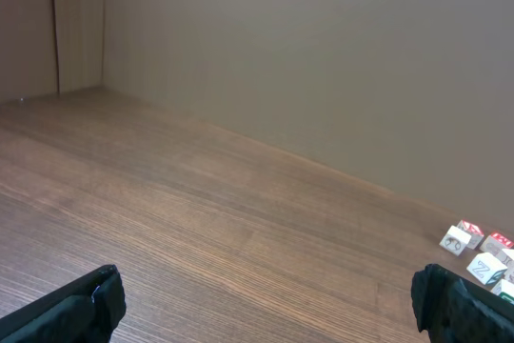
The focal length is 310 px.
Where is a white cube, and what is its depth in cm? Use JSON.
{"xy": [486, 268], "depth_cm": 42.2}
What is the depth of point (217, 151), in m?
0.561
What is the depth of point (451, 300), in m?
0.079
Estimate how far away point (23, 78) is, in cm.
52.6
